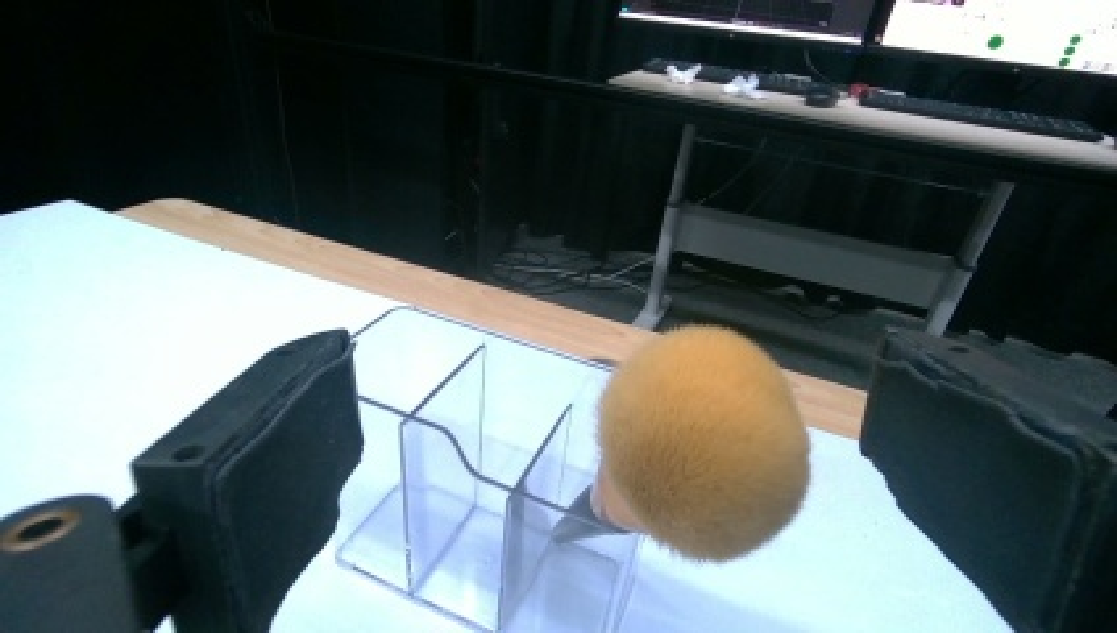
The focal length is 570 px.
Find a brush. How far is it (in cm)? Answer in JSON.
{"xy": [702, 441], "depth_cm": 9.9}
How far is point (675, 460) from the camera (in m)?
0.10
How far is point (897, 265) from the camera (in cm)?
158.1
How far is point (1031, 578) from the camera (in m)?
0.07
